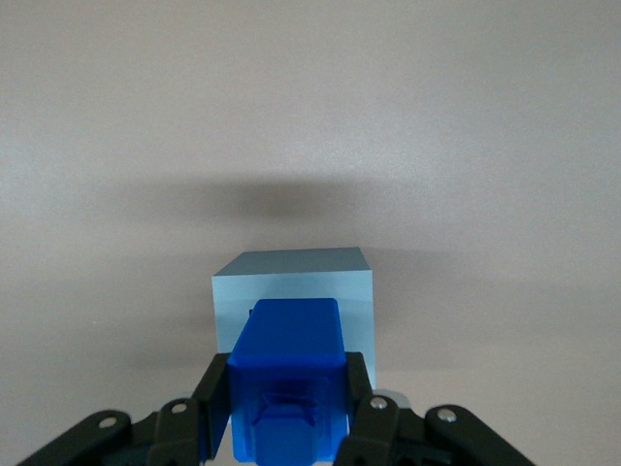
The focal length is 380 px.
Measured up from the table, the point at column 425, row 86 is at 0.000 metres.
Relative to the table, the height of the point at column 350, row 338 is 0.076 metres.
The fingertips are 0.135 metres off the table.
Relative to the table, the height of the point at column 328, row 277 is 0.075 metres.
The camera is 0.282 metres above the table.
